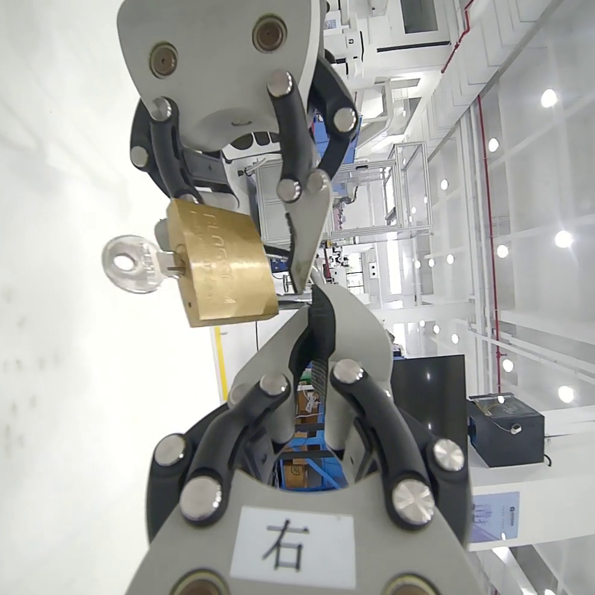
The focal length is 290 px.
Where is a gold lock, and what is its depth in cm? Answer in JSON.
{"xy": [225, 285], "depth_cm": 11.0}
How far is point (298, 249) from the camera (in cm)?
12.6
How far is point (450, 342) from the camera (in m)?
6.196
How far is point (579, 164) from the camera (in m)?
3.399
